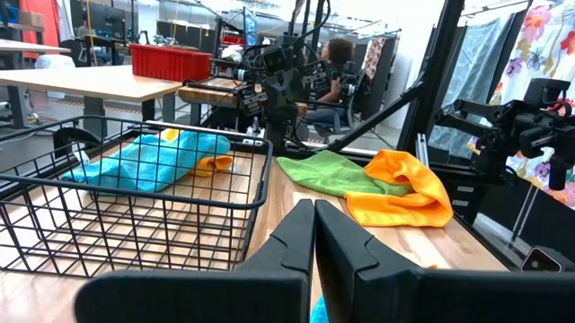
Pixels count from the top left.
How distant is the spot at [182, 68] from the spot at [46, 142]? [metres] No need to be exact.
~2.01m

How far does the camera sit from the spot at [371, 187]? [metres] No need to be exact.
~0.61m

If I'm looking through this camera, how far away is the spot at [182, 68]? [metres] No need to be exact.
~2.06m

Please determine how far apart the spot at [68, 283] and the spot at [506, 89] are. [metres] No need to be exact.
~3.19m

Need to know the nearer one: the spot at [68, 283] or the spot at [506, 89].
the spot at [68, 283]

